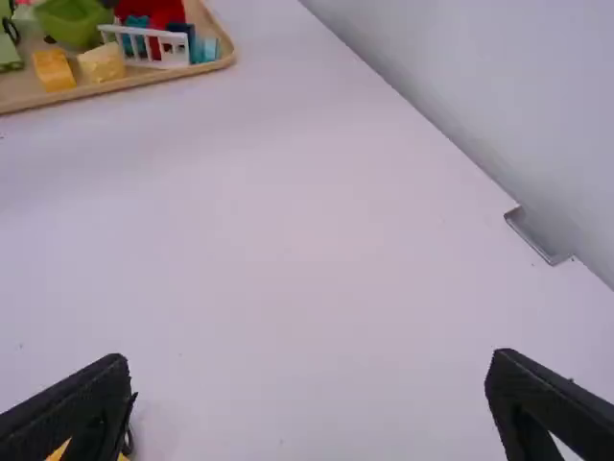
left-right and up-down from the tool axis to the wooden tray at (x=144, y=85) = 19 centimetres to the left, then 4 centimetres up
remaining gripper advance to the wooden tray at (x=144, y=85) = 40 centimetres
